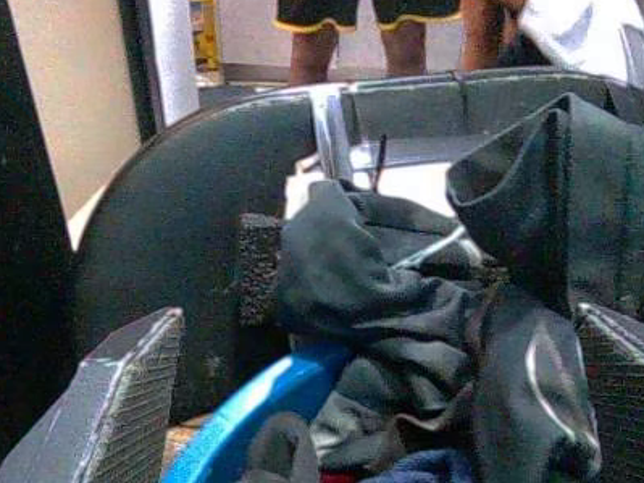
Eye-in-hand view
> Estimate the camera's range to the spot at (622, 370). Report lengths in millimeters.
It's about 97 mm away.
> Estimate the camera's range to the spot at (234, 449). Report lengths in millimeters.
It's about 235 mm away.
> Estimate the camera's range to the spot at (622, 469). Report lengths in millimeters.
It's about 96 mm away.
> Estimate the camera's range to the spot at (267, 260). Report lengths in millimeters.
It's about 305 mm away.
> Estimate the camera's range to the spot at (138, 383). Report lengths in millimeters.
It's about 88 mm away.
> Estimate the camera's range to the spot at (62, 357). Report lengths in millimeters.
It's about 365 mm away.
